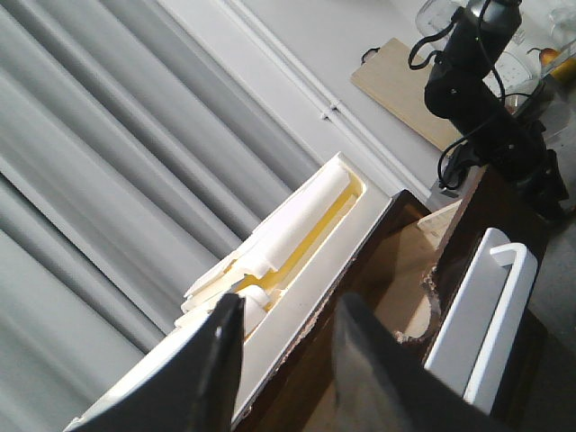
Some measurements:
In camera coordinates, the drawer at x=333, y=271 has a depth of 39 centimeters.
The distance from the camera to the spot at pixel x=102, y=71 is 96 centimeters.
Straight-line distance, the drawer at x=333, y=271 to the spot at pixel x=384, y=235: 7 centimeters.
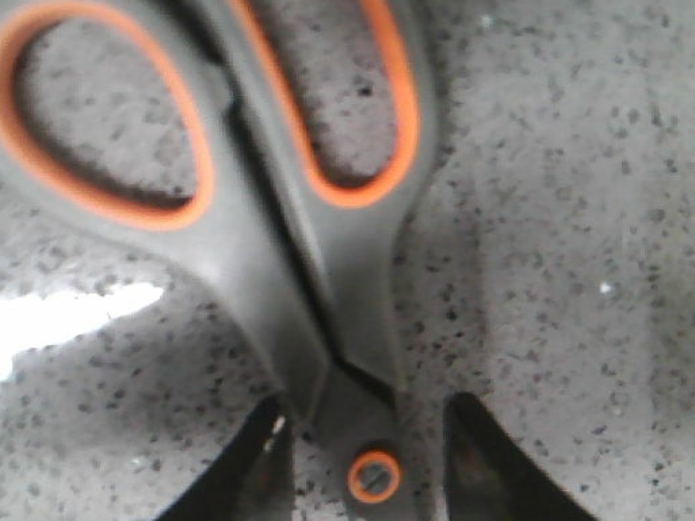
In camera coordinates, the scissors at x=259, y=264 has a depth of 12 centimeters.
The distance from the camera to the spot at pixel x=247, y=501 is 8 centimeters.
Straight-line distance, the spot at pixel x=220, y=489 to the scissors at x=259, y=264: 5 centimeters.
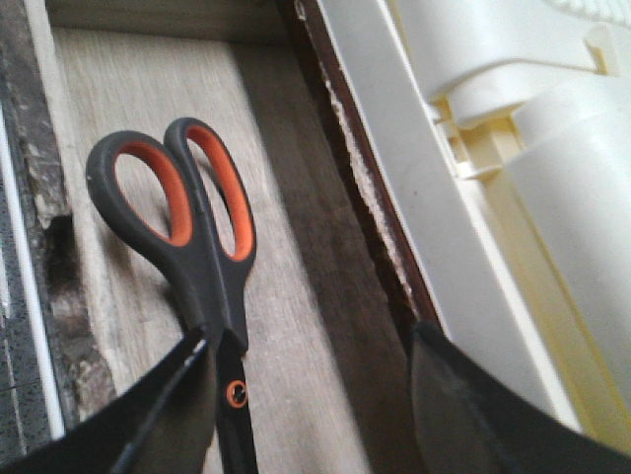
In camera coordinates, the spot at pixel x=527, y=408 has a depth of 7 centimeters.
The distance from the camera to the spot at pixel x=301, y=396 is 21 centimeters.
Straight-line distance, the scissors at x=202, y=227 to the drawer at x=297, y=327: 7 centimeters.
